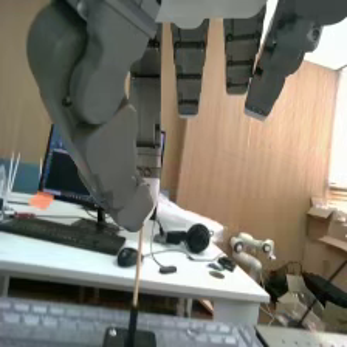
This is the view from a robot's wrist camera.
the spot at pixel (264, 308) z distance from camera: 2.5 m
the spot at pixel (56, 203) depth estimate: 1.3 m
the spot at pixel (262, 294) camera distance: 0.7 m
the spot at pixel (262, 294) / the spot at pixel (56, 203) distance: 1.2 m
